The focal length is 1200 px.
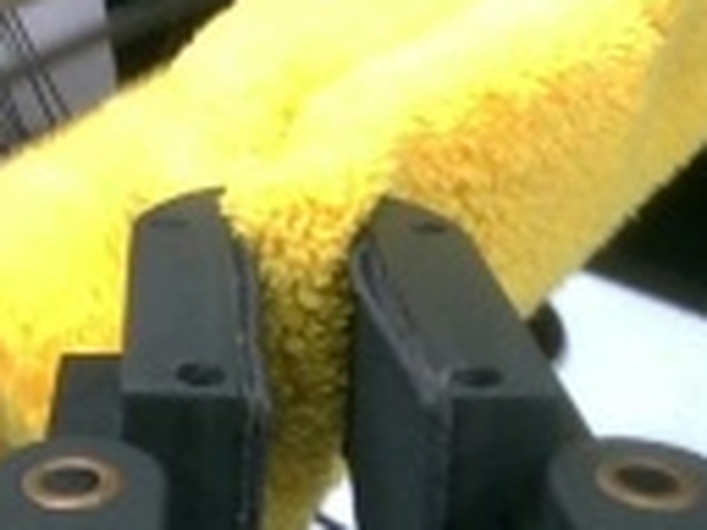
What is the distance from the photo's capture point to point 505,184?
135 millimetres

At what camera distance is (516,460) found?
68 millimetres

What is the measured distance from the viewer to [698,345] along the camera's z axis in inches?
22.69

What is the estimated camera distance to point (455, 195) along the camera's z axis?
12.8 centimetres

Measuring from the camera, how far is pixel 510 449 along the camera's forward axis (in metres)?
0.068
